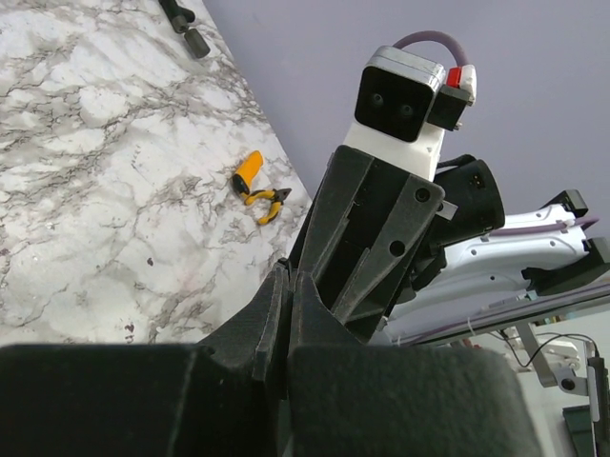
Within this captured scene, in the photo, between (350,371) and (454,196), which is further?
(454,196)

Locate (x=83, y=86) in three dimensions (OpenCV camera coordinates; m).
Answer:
(-0.263, -0.172, 0.432)

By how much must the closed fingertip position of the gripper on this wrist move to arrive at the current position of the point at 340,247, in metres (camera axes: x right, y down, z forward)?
(0.026, -0.011, 0.068)

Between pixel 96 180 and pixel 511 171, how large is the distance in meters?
0.684

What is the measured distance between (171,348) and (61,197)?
1.320 feet

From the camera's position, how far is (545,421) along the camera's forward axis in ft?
7.645

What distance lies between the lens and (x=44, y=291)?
12.56 inches

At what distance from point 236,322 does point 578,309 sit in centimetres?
83.2

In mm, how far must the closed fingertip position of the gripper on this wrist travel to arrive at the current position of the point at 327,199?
66

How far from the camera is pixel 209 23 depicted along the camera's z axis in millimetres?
745

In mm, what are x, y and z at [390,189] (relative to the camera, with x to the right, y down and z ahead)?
(46, -24, 209)

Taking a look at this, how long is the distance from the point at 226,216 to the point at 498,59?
54.0cm

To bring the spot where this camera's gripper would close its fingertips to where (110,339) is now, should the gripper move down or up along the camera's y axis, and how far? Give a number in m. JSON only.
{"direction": "down", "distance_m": 0.082}

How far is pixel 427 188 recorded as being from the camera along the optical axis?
19.8 cm

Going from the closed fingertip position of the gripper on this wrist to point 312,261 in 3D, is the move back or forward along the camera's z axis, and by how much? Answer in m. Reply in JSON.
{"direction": "forward", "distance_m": 0.034}

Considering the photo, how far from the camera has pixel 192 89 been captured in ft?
2.000

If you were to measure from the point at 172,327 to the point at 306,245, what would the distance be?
0.938ft

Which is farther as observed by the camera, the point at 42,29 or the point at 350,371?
the point at 42,29

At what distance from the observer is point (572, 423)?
7.315 ft

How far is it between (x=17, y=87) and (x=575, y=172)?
827 millimetres

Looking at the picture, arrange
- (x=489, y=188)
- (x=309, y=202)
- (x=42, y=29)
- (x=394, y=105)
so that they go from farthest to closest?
(x=309, y=202) → (x=42, y=29) → (x=489, y=188) → (x=394, y=105)

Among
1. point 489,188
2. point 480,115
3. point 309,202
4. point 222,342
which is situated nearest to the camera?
point 222,342

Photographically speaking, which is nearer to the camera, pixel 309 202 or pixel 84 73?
pixel 84 73

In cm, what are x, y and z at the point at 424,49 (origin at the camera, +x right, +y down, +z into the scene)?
(21.2, -33.5, 67.5)

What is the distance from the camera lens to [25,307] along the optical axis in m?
0.303

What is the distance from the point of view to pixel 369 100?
0.214m

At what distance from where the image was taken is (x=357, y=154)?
0.676ft
